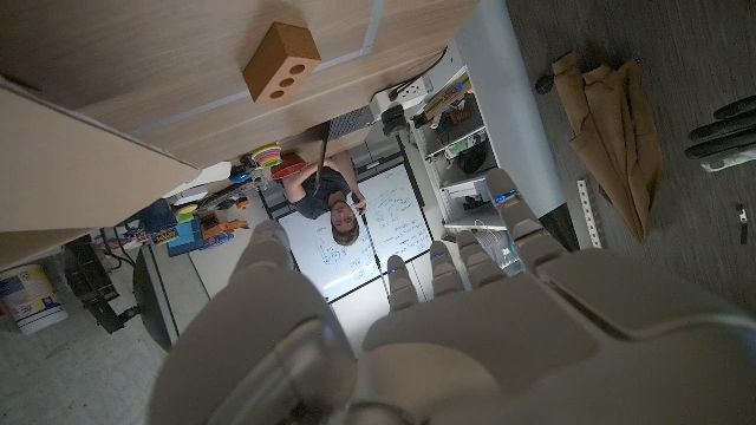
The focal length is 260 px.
<question>Work out how long the block is.</question>
<answer>0.11 m</answer>
<question>How far is the block from where the picture was taken?</question>
<answer>0.31 m</answer>
